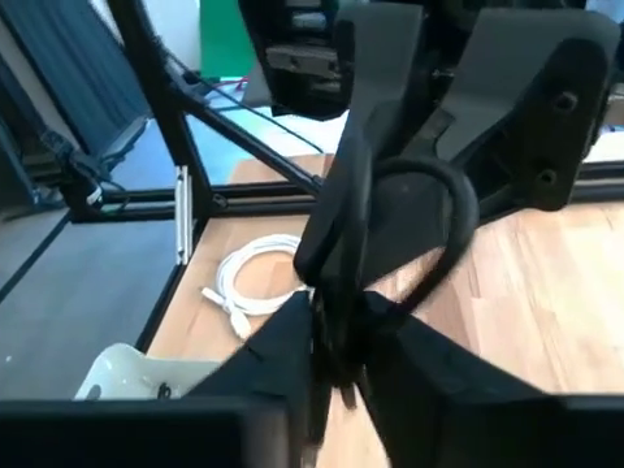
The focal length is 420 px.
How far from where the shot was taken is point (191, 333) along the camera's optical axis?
0.552 meters

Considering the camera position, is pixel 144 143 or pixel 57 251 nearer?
pixel 57 251

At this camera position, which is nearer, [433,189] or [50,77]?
[433,189]

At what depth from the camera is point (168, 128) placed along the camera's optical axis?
24.39 inches

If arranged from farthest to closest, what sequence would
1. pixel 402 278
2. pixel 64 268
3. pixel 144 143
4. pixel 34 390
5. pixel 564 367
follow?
pixel 144 143 > pixel 64 268 > pixel 34 390 > pixel 402 278 > pixel 564 367

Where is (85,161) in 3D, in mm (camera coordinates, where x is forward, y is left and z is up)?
(751, 412, 131)

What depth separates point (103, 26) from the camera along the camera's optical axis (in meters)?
2.937

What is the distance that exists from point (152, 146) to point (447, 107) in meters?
3.126

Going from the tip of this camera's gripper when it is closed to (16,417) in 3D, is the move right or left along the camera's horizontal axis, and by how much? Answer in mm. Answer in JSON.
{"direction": "left", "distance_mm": 32}

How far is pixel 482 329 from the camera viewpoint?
49.1 cm

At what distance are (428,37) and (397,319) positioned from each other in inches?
3.29

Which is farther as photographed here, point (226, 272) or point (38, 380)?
point (38, 380)

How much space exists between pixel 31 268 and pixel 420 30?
2.502m

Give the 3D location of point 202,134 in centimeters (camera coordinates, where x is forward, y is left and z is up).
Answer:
(71.2, 18.7, 16.9)

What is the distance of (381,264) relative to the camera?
0.347 feet

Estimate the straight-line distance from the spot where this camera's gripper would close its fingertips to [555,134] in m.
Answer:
0.074

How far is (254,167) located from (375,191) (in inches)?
29.51

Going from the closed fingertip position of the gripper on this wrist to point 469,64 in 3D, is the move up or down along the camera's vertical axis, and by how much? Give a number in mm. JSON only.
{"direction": "up", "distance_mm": 62}

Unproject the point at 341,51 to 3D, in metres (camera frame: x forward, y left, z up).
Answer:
(0.140, -0.010, 0.060)

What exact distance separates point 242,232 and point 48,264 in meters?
1.903

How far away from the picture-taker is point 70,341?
1.697m

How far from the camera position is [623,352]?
0.444 metres

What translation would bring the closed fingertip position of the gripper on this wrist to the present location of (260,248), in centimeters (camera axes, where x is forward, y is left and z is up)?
(53.4, 8.6, -0.4)

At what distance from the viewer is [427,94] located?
0.411 feet

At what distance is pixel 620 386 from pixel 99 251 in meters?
2.211

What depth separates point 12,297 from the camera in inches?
77.73

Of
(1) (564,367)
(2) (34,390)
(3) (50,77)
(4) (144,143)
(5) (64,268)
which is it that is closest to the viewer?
(1) (564,367)
